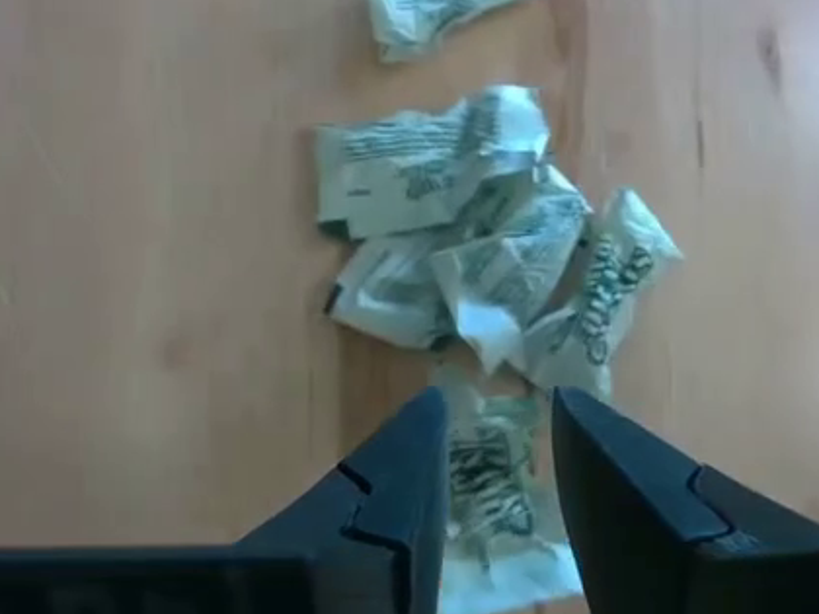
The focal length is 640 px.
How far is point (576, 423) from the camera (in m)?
0.093
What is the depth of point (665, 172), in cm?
17.3
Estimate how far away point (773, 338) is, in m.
0.173
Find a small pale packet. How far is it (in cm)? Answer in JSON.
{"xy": [572, 338], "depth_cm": 14.8}
